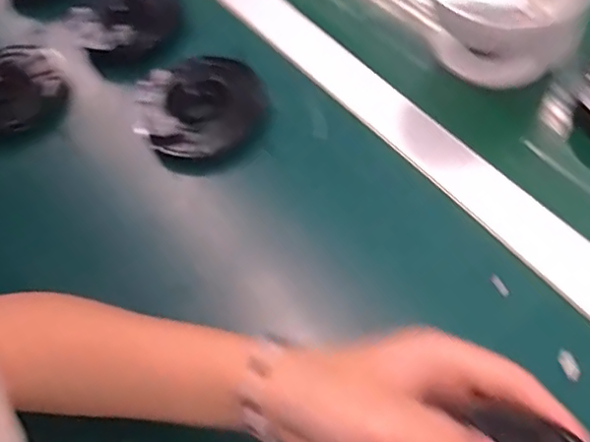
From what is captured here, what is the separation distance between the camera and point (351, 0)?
58.0 centimetres

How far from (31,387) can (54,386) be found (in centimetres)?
1.3

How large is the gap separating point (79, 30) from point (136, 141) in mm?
127

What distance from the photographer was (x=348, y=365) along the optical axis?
0.237 metres

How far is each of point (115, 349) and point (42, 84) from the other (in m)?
0.307

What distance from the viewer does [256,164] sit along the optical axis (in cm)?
48.9

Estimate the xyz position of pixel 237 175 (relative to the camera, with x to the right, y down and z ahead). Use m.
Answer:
(-0.048, -0.038, 0.497)

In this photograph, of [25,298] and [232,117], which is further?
[232,117]

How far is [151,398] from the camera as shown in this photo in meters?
0.300

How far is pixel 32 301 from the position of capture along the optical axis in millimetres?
323

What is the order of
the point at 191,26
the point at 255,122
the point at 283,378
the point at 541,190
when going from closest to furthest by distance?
the point at 283,378, the point at 255,122, the point at 191,26, the point at 541,190

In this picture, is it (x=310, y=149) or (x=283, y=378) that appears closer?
(x=283, y=378)

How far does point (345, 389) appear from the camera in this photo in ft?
0.762

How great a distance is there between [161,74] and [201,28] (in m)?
0.056

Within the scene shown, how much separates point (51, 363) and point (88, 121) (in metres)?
0.247

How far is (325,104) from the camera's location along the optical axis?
45.7 centimetres

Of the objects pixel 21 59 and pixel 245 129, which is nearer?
pixel 245 129

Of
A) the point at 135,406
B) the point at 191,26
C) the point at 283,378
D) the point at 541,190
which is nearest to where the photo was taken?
the point at 283,378

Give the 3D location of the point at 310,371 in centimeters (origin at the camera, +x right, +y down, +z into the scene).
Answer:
(0.6, 6.1, 24.1)

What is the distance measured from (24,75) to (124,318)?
310 millimetres

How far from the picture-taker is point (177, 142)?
45.6cm

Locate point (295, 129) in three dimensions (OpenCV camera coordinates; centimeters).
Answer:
(0.1, -7.4, 47.7)

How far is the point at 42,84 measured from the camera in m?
0.512
